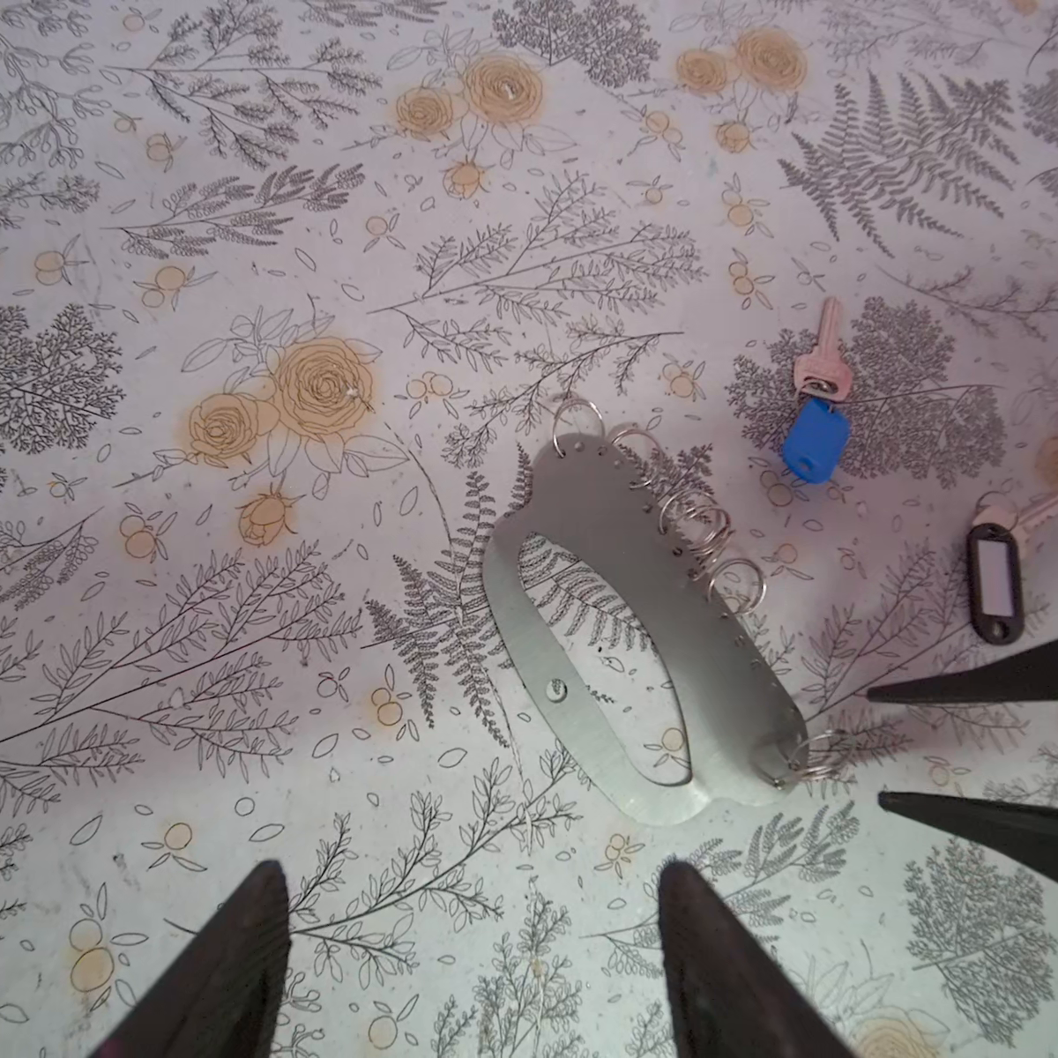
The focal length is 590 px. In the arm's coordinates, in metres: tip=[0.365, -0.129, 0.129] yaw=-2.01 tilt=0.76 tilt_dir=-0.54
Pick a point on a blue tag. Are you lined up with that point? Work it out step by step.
Blue tag: at (813, 438)
Going straight down, the gripper lands at: (442, 813)
Offset right in the picture ≈ 0.155 m
Offset up in the picture ≈ 0.136 m
Picture right, in the arm's axes = (cos(yaw), sin(yaw)) = (cos(-2.01), sin(-2.01)) = (-0.425, -0.905)
Picture up, in the arm's axes = (-sin(yaw), cos(yaw)) = (0.905, -0.425)
Move = offset right · picture right + offset up · picture up = 0.155 · (-0.425, -0.905) + 0.136 · (0.905, -0.425) = (0.057, -0.198) m
New position = tip + move = (0.365, -0.129) + (0.057, -0.198) = (0.422, -0.327) m
Distance to move = √(0.057² + (-0.198)²) = 0.206 m
Lined up (within 0.02 m)? 0.206 ≥ 0.02, so no
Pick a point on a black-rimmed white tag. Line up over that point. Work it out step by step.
Black-rimmed white tag: at (994, 588)
Going straight down, the gripper lands at: (442, 813)
Offset right in the picture ≈ 0.233 m
Offset up in the picture ≈ 0.078 m
Picture right, in the arm's axes = (cos(yaw), sin(yaw)) = (cos(-2.01), sin(-2.01)) = (-0.425, -0.905)
Picture up, in the arm's axes = (-sin(yaw), cos(yaw)) = (0.905, -0.425)
Move = offset right · picture right + offset up · picture up = 0.233 · (-0.425, -0.905) + 0.078 · (0.905, -0.425) = (-0.028, -0.244) m
New position = tip + move = (0.365, -0.129) + (-0.028, -0.244) = (0.337, -0.373) m
Distance to move = √((-0.028)² + (-0.244)²) = 0.246 m
Lined up to begin with (within 0.02 m)? 0.246 ≥ 0.02, so no
